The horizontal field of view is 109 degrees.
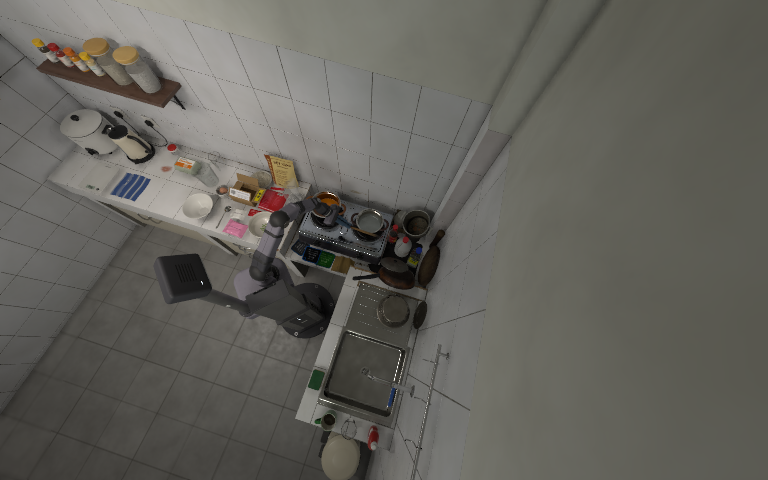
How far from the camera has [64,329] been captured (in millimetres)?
2261

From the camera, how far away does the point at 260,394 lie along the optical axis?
7.172 ft

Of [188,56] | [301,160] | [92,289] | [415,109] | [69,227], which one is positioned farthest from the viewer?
[92,289]

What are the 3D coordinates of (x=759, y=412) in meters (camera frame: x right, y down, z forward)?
(0.274, 0.126, 0.199)

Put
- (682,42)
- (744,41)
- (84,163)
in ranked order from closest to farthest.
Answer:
(744,41), (682,42), (84,163)

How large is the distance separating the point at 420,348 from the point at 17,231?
8.973ft

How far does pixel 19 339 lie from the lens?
200.3 centimetres

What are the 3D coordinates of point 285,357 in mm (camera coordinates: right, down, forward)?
(-828, 987, 2297)

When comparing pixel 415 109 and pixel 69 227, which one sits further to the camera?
pixel 69 227

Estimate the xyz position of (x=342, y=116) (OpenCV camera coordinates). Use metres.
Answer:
(-0.200, -0.596, 1.319)

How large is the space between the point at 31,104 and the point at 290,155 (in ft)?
5.361

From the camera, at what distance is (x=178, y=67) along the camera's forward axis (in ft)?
4.411

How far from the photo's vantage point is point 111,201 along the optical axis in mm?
1921

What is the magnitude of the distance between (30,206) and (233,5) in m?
2.127

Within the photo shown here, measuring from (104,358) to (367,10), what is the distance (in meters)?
3.077

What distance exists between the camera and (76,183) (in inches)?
74.23

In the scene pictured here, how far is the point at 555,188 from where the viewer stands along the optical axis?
0.579m

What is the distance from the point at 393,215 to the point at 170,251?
7.041 feet

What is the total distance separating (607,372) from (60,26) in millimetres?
2413

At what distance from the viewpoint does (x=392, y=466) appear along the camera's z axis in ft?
4.201

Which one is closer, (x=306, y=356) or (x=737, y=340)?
(x=737, y=340)

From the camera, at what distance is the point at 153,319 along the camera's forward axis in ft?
7.660

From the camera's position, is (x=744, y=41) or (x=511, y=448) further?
(x=511, y=448)
